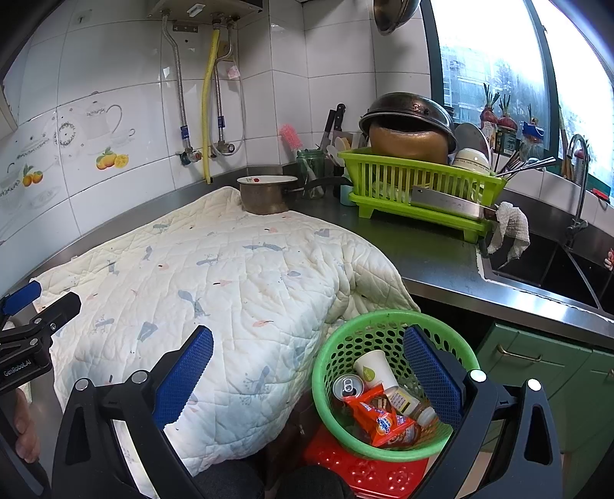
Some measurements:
the yellow label at pixel [413, 407] camera depth	0.345 m
the silver drink can at pixel [347, 386] camera distance	0.362 m
distance from camera to the steel counter at pixel [433, 261]	0.431 m
depth at the orange snack wrapper at pixel [379, 418]	0.285 m
